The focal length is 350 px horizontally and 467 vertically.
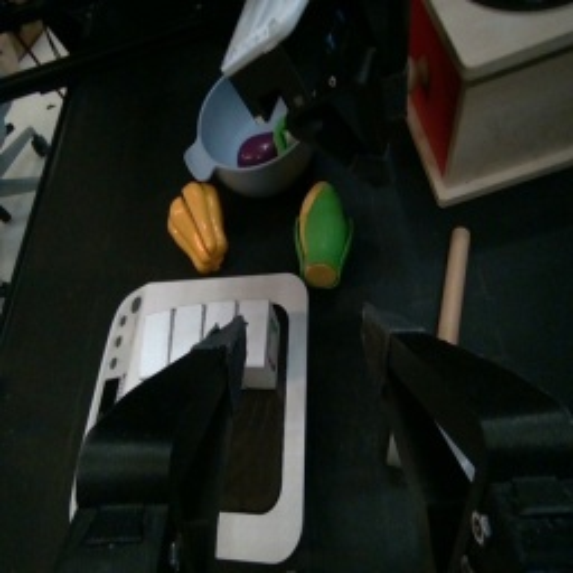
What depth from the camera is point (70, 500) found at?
0.884 feet

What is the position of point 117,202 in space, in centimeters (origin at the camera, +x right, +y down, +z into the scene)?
(-19.0, -6.9, 39.0)

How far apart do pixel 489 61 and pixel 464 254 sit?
102 mm

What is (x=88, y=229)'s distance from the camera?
383mm

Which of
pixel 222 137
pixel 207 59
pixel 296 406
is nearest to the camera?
pixel 296 406

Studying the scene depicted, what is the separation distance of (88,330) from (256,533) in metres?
0.220

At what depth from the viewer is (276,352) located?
0.248m

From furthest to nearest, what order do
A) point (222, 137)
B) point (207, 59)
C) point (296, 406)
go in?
point (207, 59)
point (222, 137)
point (296, 406)

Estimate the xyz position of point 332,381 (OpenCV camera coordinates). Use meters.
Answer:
(0.033, 0.054, 0.264)

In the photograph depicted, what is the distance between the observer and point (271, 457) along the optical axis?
0.234 meters

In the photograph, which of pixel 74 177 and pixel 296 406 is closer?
pixel 296 406

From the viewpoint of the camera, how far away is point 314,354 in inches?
10.82

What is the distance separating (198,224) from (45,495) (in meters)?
0.202

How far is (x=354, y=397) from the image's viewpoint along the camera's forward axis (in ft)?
0.840

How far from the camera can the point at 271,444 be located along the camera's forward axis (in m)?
0.237

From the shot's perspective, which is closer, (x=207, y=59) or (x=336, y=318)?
(x=336, y=318)

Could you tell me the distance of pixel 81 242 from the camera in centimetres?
37.6

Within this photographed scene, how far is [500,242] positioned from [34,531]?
0.400 meters

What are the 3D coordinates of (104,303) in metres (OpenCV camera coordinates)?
(-0.178, 0.013, 0.338)

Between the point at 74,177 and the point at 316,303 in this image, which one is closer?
the point at 316,303

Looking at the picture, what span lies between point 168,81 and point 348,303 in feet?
1.131

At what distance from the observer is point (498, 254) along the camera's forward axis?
278 millimetres

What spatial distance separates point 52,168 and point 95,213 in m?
0.106
